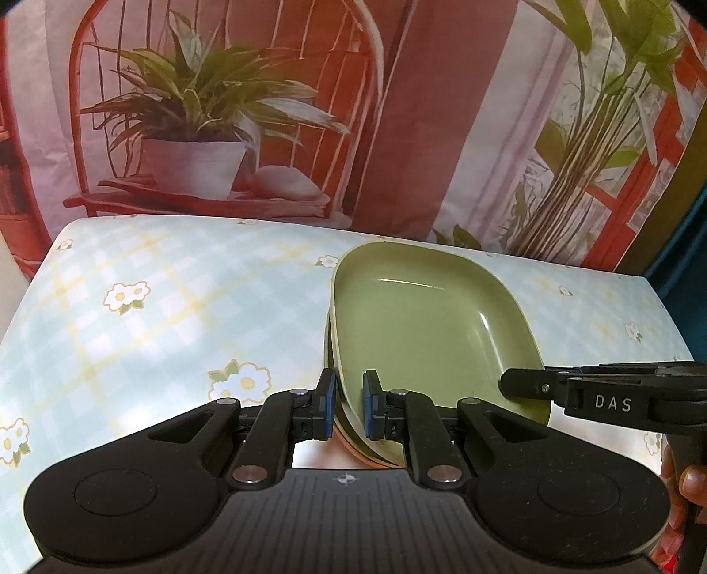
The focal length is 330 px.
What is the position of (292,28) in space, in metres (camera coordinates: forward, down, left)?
(0.228, -0.245, 0.052)

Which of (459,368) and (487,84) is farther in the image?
(487,84)

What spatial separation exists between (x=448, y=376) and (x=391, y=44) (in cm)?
28.8

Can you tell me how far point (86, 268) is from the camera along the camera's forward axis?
23.4 cm

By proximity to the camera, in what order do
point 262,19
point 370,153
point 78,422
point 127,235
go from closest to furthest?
point 78,422 < point 262,19 < point 127,235 < point 370,153

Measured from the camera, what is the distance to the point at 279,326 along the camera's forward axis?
0.792ft

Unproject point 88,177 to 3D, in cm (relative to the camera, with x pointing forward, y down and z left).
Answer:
(31.9, -15.5, 34.9)

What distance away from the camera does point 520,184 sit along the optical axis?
356 mm

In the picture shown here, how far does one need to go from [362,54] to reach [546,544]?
1.128 ft

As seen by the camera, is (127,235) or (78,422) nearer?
(78,422)

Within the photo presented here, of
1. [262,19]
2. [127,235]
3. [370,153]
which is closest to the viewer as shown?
[262,19]

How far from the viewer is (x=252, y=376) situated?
0.21 meters

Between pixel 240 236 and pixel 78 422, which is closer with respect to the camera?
pixel 78 422

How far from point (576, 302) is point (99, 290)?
19.61 inches

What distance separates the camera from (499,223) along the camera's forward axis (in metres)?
0.41

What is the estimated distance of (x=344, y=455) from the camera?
18.3cm

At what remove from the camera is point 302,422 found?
9.2cm

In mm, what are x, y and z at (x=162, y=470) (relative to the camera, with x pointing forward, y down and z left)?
(54, 37, 39)

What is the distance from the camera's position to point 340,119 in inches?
12.11

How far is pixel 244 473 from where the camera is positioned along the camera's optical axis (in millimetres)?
58

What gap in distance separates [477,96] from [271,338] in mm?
305

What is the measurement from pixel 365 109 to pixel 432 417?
30.8cm

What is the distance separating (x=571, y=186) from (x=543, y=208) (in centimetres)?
5.2
